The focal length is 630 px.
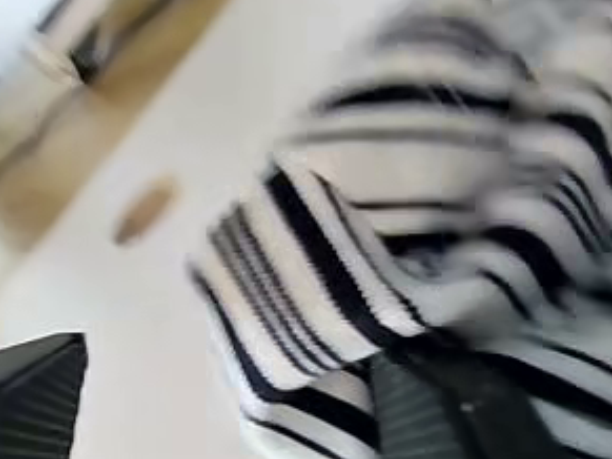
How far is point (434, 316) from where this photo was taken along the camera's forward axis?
97 millimetres

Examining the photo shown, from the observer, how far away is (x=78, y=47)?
659 mm

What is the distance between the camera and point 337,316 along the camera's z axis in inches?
3.85

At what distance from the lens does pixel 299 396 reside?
105 millimetres

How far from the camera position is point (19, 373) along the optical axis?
7.4cm
